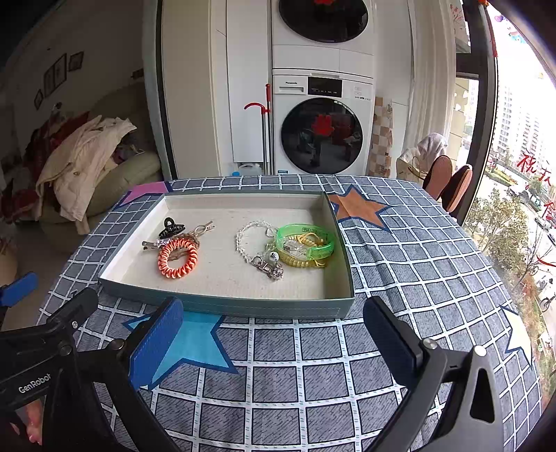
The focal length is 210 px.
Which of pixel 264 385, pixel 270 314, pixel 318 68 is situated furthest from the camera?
pixel 318 68

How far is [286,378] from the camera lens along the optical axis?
15.3 cm

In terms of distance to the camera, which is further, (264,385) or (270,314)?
(270,314)

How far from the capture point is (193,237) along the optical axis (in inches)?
11.11

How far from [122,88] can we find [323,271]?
181.9 centimetres

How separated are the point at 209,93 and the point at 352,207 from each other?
0.86 m

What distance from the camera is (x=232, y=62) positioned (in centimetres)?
91.2

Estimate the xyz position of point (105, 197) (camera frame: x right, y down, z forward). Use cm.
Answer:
(-77.0, -18.4, 75.3)

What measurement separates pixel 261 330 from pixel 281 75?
1.23 m

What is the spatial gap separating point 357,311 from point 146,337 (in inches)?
7.80

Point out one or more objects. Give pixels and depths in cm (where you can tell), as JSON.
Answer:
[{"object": "clear bead bracelet", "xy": [248, 240]}, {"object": "silver hair clip", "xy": [153, 244], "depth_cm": 26.8}, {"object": "yellow coil tie", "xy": [296, 263]}, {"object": "green bangle", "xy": [306, 240]}, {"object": "red-handled mop", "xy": [268, 95], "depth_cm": 87.5}, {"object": "orange spiral hair tie", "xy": [177, 257]}]

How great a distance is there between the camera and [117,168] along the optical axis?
0.81 metres

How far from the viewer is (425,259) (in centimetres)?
25.4

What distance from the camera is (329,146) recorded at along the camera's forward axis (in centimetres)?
116.2

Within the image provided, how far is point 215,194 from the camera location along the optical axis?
1.151 ft

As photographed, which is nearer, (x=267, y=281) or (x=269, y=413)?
(x=269, y=413)

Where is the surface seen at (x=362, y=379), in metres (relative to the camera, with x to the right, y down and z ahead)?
(0.079, 0.124, 0.144)

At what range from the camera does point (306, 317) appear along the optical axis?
7.67 inches
